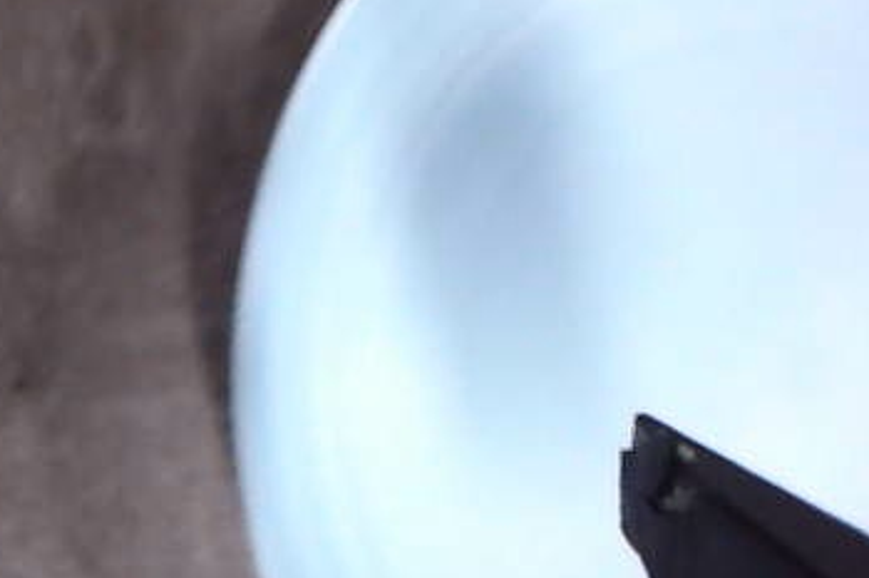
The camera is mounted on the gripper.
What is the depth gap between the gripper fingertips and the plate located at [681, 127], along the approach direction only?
3.3 inches
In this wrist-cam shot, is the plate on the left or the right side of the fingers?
Right
